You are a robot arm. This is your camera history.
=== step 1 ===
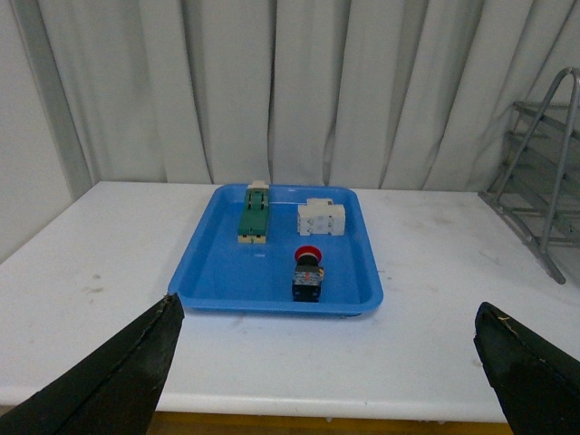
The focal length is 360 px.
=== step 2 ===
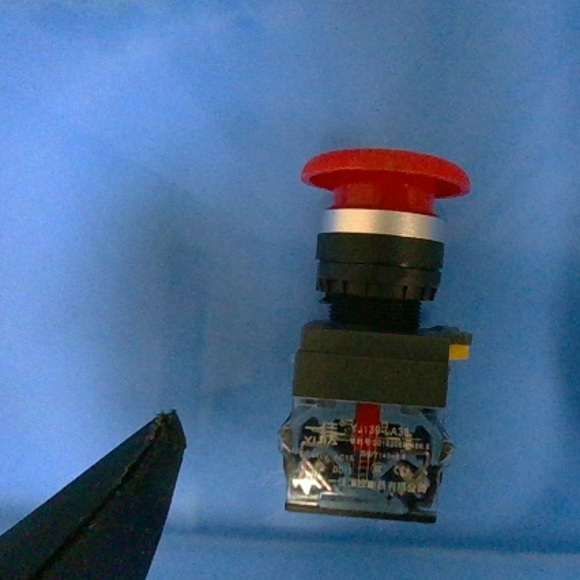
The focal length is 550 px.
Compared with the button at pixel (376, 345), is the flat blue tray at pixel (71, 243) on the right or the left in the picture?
Left
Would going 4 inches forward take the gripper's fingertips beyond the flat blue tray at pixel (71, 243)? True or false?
True
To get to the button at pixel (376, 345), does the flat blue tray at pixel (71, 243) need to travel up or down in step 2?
Down
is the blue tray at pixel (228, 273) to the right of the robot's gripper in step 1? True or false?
False
